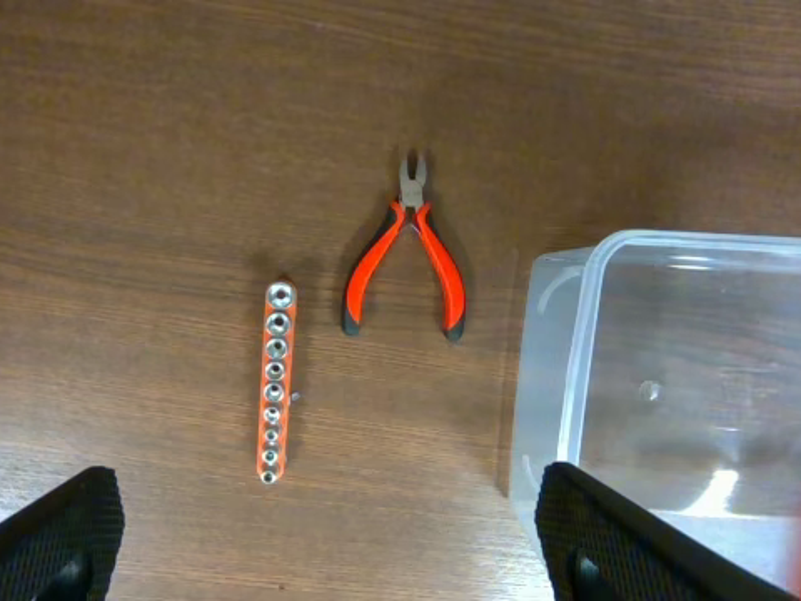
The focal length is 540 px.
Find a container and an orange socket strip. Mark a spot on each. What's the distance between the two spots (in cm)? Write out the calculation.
Container: at (693, 339), depth ~ 33.6 cm
Orange socket strip: at (282, 299), depth ~ 31.0 cm
Gap in the image plane ~ 25.5 cm
Depth gap = 33.6 - 31.0 = 2.6 cm
Total distance = sqrt(gap in the image plane**2 + depth gap**2) = sqrt(25.5**2 + 2.6**2) = 25.6 cm
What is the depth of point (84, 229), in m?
0.323
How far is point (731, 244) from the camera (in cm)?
23.4
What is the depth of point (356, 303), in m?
0.317
